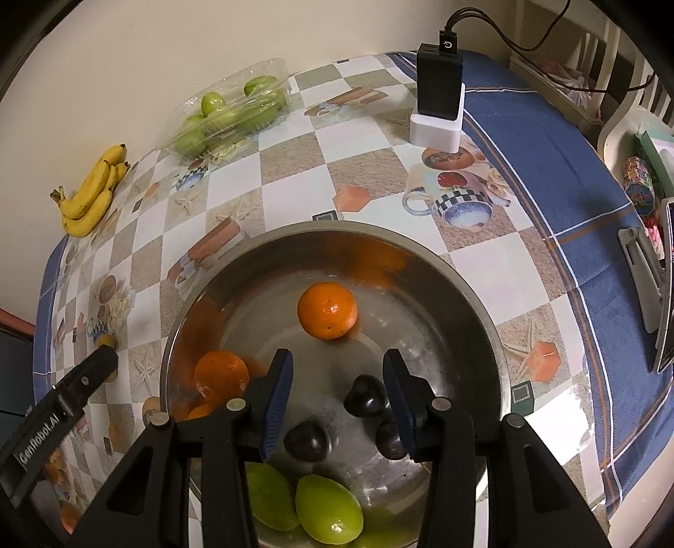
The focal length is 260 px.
Input: If y grows downward from the top of the photo, does the orange at pixel (326, 309) have a smaller y than the dark round plum at pixel (366, 398)?
Output: Yes.
Input: Which of the dark round plum at pixel (366, 398) or the orange at pixel (326, 309) has the larger y coordinate if y increases downward in the image?
Output: The dark round plum.
